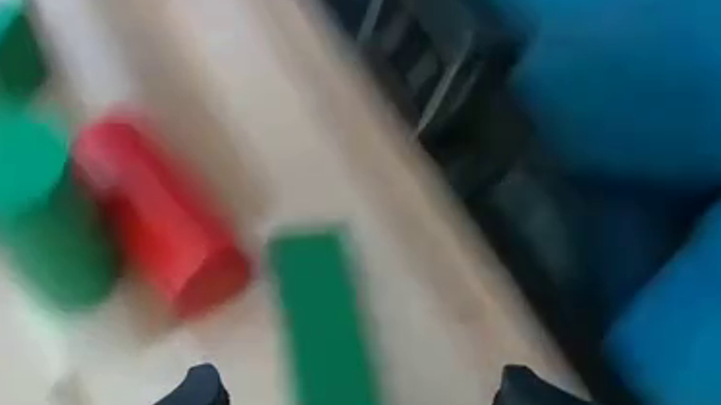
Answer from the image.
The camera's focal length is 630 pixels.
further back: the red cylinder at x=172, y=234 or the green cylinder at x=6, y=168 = red cylinder
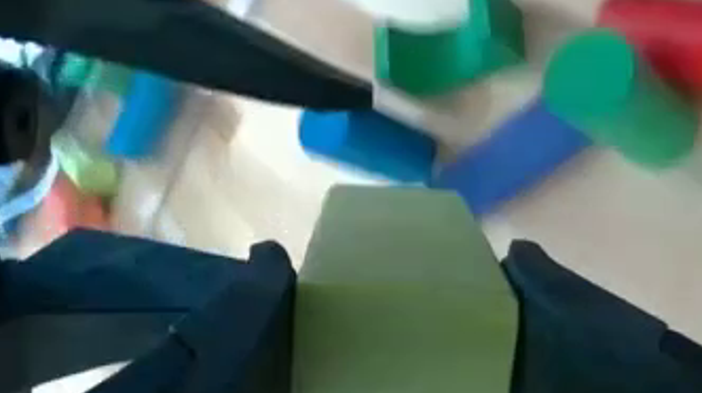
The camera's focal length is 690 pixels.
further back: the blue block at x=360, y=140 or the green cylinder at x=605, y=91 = blue block
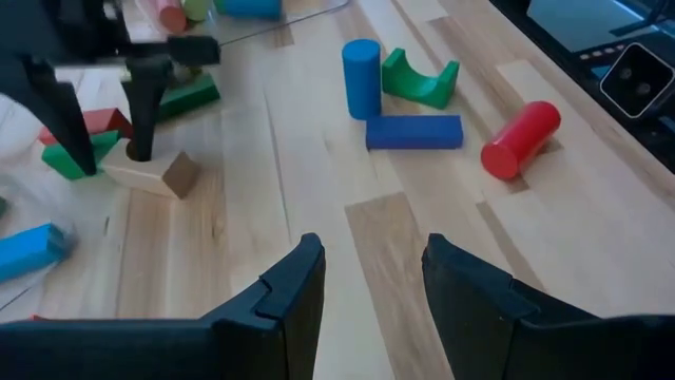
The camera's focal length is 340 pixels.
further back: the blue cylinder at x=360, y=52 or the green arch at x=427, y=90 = green arch
